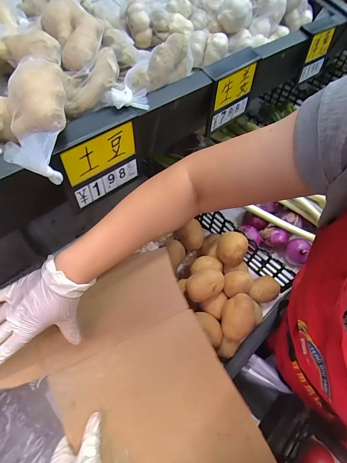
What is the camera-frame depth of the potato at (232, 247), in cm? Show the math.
Edges: (232, 231), (232, 268)
Physical span across the line of sight ≈ 9.2 cm
Span in pixels = 268 - 231 = 37 px
Focal length ≈ 270 px
Depth = focal length * physical span / span in pixels = 270 * 9.2 / 37 = 67.1 cm
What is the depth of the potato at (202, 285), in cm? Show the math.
Edges: (185, 285), (224, 285)
Physical span across the line of sight ≈ 8.9 cm
Span in pixels = 224 - 185 = 39 px
Depth = focal length * physical span / span in pixels = 270 * 8.9 / 39 = 61.6 cm
